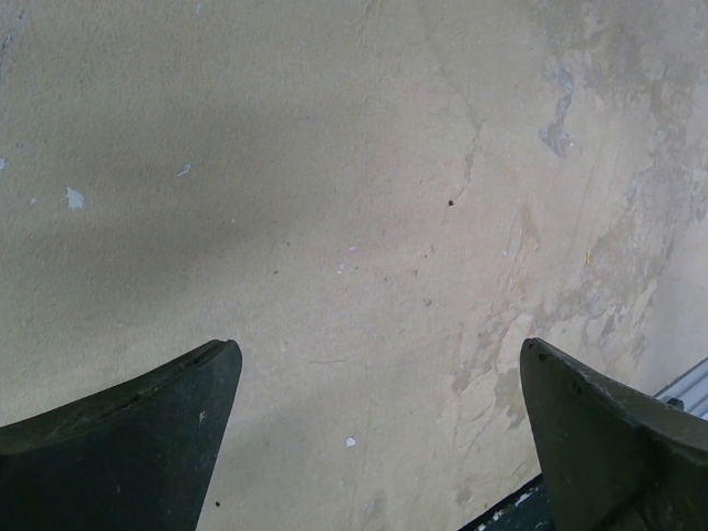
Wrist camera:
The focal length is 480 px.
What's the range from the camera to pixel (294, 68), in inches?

about 8.0 in

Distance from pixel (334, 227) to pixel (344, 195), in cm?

about 1.6 cm

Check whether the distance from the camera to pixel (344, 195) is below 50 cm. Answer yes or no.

yes

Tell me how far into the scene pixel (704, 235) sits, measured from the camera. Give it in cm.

about 45.5 cm

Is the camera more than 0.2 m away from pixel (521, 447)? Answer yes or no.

yes

